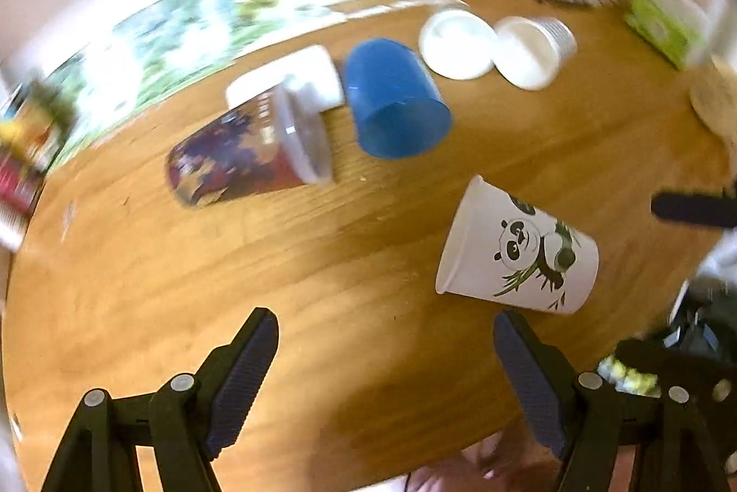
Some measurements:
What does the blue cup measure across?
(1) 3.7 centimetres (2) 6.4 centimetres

(2) 6.4 centimetres

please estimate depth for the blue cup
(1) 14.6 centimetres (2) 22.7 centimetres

(2) 22.7 centimetres

